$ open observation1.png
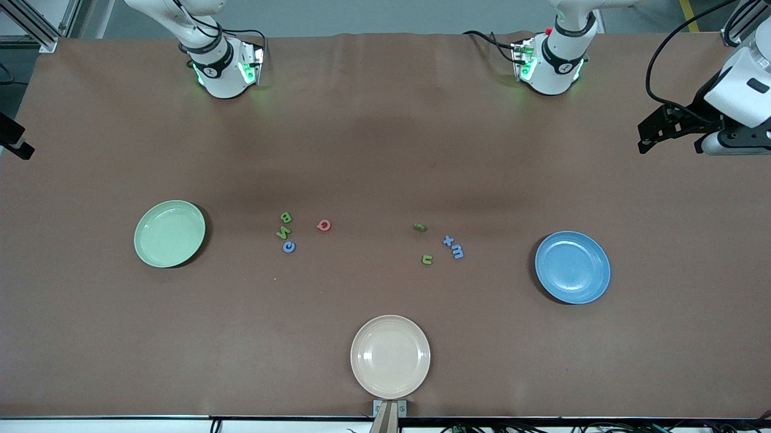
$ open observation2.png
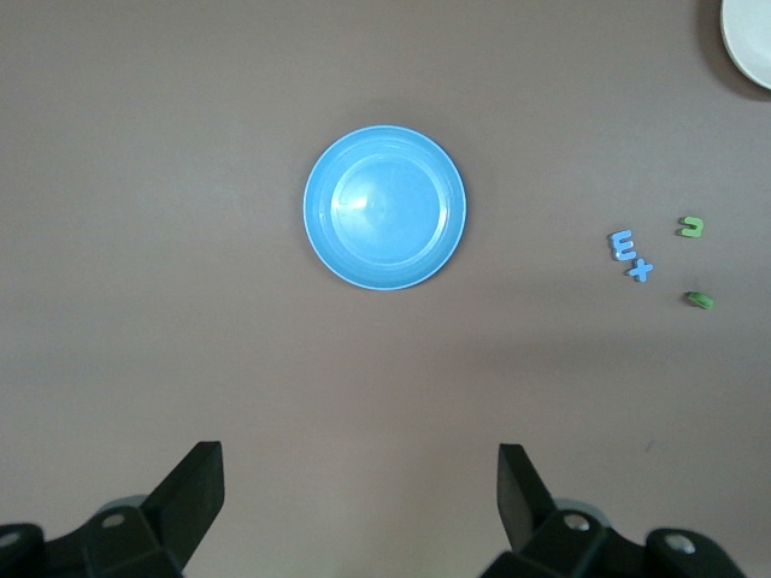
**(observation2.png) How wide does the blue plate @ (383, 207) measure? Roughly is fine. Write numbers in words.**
eight inches

